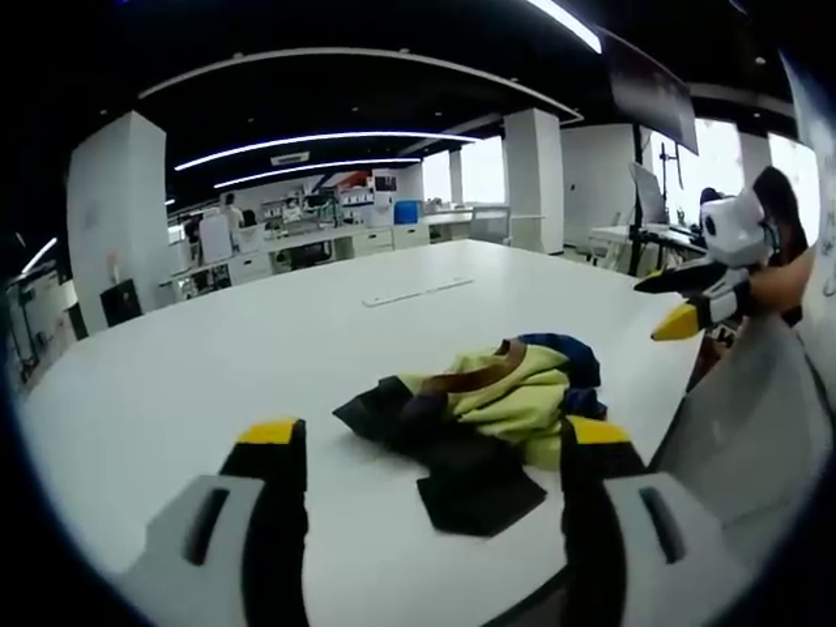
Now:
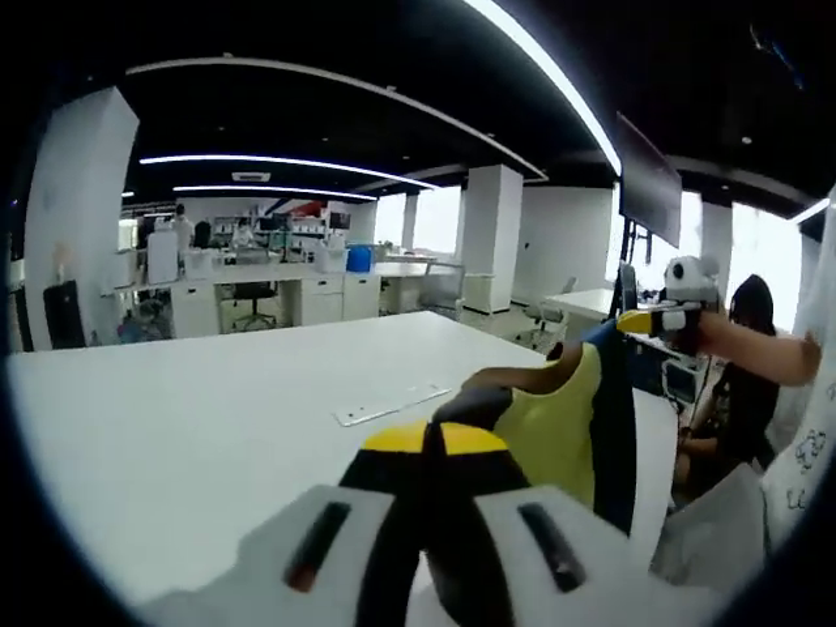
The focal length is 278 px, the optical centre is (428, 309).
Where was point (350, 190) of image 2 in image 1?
[392, 155]
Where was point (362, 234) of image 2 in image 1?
[410, 195]
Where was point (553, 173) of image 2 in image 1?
[586, 111]
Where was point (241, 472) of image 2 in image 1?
[274, 340]
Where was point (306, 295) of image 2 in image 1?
[358, 251]
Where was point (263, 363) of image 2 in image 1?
[308, 283]
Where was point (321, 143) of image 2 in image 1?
[352, 113]
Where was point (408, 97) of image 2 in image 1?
[422, 55]
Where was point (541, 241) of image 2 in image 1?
[587, 182]
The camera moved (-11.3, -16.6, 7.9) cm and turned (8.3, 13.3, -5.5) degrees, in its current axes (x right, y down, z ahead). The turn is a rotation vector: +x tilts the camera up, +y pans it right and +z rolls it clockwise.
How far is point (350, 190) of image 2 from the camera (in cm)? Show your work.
In image 1: (392, 155)
Lens distortion: too large to triangulate
Depth by eye: about 588.8 cm
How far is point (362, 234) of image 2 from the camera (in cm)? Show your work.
In image 1: (410, 195)
Lens distortion: small
With the camera's turn undone = (410, 195) rotated by (-8.3, -13.3, 5.5) degrees = (355, 232)
Disparity in x = 355 - 362 = -7 px, too small to triangulate
Depth by eye: about 615.1 cm
